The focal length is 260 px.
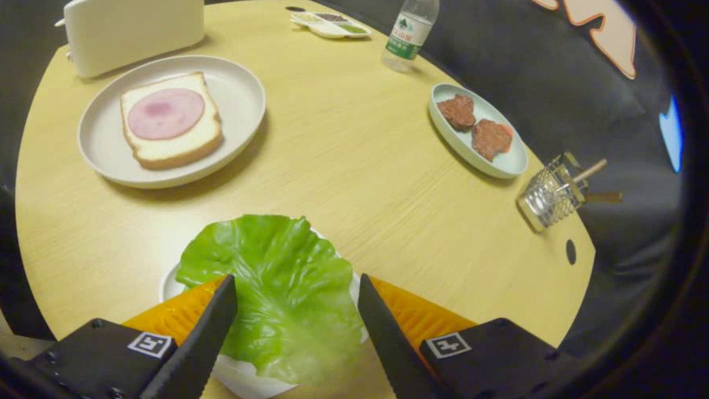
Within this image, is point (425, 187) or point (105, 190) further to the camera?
point (425, 187)

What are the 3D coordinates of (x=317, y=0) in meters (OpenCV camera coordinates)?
(-0.088, -0.785, 0.640)

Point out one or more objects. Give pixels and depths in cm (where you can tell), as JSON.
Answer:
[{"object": "small wire basket", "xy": [550, 195]}, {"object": "small white tray", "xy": [247, 379]}, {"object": "round pale-grey plate", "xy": [98, 148], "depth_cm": 16.0}, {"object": "oval pale dish", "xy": [508, 164], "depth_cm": 36.9}, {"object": "clear plastic water bottle", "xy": [410, 28]}, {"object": "round light-wood worktop", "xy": [350, 155], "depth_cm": 28.7}]

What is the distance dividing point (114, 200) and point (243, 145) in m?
0.143

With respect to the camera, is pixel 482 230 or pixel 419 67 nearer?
pixel 482 230

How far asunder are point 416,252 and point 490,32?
1.998 feet

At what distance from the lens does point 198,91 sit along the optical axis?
0.221 m

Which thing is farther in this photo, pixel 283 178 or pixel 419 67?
pixel 419 67

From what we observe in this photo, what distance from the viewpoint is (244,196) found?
220mm

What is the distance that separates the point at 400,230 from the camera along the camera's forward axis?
0.843ft

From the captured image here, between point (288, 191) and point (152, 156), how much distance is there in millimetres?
134

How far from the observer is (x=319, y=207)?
0.243 metres

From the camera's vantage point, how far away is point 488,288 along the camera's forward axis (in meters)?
0.255

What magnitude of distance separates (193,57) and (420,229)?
35.8cm

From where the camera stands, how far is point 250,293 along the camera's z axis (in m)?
0.138

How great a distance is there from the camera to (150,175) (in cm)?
17.9

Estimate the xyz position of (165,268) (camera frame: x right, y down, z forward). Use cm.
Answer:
(-14.5, 6.7, 16.0)

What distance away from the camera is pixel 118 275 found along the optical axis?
13.8 centimetres
